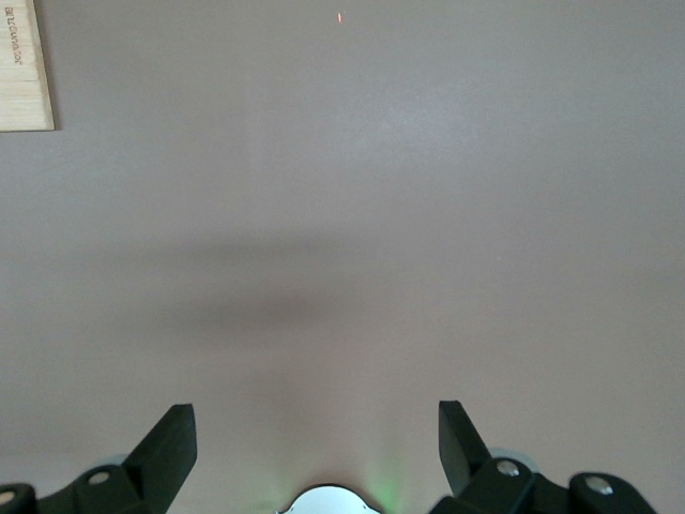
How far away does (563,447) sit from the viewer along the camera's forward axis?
695 millimetres

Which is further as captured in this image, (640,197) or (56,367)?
(56,367)

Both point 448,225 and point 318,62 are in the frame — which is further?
point 448,225

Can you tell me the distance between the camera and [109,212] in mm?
616

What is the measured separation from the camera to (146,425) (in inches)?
27.21

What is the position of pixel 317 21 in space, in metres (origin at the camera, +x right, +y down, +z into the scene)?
(-0.038, -0.323, 0.561)

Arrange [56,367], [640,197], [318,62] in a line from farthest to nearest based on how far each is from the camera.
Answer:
[56,367] → [640,197] → [318,62]

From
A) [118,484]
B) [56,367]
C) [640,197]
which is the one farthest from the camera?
[56,367]

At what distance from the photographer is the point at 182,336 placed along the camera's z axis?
658 millimetres

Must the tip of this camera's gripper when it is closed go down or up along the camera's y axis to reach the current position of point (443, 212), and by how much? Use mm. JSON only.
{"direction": "up", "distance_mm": 128}

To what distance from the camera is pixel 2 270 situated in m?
0.635

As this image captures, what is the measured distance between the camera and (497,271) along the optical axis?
2.077 ft

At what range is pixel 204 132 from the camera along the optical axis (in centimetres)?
59.2

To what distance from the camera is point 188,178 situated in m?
0.606

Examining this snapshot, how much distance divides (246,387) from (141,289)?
0.744 ft

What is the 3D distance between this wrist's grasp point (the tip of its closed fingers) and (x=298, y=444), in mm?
595

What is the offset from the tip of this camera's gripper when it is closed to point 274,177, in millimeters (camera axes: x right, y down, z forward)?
(-92, -179, 441)

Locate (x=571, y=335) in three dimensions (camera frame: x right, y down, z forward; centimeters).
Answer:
(35.9, 12.2, 65.4)

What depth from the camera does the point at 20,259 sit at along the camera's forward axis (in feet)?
2.072

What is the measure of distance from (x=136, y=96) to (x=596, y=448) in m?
0.915

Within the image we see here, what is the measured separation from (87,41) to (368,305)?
1.799ft

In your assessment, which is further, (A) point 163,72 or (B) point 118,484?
(A) point 163,72

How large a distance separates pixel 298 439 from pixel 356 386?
14.0 centimetres

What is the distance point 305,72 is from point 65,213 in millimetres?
414

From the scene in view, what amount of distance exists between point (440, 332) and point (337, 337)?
0.163 meters

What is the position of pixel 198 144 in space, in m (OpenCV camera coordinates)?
(-0.212, -0.166, 0.596)

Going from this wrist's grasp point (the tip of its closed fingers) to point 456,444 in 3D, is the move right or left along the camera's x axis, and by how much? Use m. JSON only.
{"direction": "right", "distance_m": 0.044}
